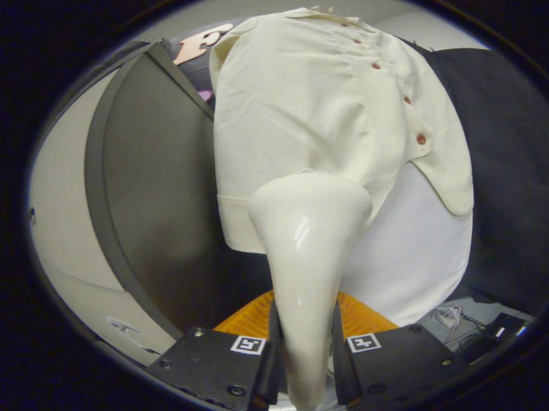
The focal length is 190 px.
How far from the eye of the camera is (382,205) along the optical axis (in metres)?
0.19

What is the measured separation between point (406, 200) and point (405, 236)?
0.06 meters

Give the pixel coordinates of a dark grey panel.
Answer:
(160, 188)

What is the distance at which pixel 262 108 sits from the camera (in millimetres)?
182

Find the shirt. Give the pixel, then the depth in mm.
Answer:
(326, 114), 184 mm

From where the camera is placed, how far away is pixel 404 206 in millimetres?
195

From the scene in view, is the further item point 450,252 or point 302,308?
point 450,252

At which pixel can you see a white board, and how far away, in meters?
(418, 257), 0.189 meters

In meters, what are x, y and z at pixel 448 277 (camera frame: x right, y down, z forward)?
(0.284, 0.140, 0.187)

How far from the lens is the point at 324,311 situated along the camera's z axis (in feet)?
0.31

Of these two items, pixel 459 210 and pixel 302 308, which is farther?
pixel 459 210

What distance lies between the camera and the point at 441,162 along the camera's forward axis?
7.75 inches

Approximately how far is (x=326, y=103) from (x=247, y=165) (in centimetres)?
12.4

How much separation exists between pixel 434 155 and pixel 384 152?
117mm

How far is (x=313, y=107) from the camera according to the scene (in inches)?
7.20

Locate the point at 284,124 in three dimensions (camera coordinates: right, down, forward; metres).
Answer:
(0.007, -0.100, 0.183)

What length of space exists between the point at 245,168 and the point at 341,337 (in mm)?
182

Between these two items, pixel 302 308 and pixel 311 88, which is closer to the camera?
pixel 302 308

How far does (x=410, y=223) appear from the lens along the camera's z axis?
0.633 feet

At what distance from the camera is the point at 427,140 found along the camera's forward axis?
0.19 m
